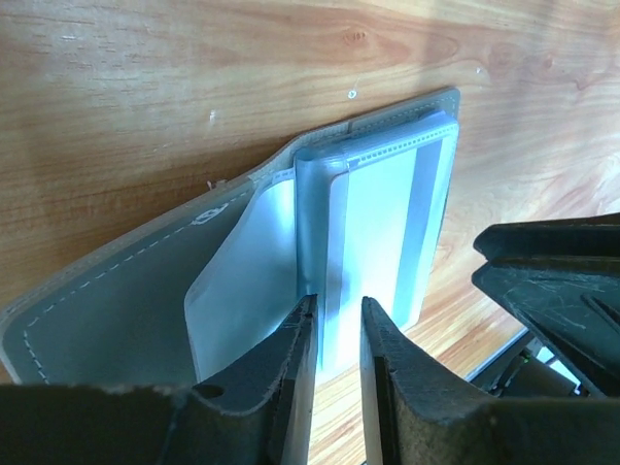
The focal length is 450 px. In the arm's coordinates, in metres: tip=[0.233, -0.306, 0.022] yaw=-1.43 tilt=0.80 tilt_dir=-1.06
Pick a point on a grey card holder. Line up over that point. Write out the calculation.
Grey card holder: pixel (92, 329)
Spot straight below the gripper: (336, 303)
Error right in the picture ≈ -0.067 m
Error up in the picture ≈ 0.026 m, ignoring height (the point only appears below the landing spot because of the viewpoint)
Picture right, in the arm's axes = (cos(yaw), sin(yaw)) = (cos(-1.43), sin(-1.43)) = (0.140, -0.990)
Picture up, in the arm's axes = (-sin(yaw), cos(yaw)) = (0.990, 0.140)
Move = error right × picture right + error up × picture up = -0.067 × (0.140, -0.990) + 0.026 × (0.990, 0.140) = (0.016, 0.070) m
Goal = tip + move = (0.233, -0.306) + (0.016, 0.070) = (0.249, -0.236) m
Length of the move = √(0.016² + 0.070²) = 0.072 m
Lined up before moving (within 0.02 m)? 0.072 ≥ 0.02, so no
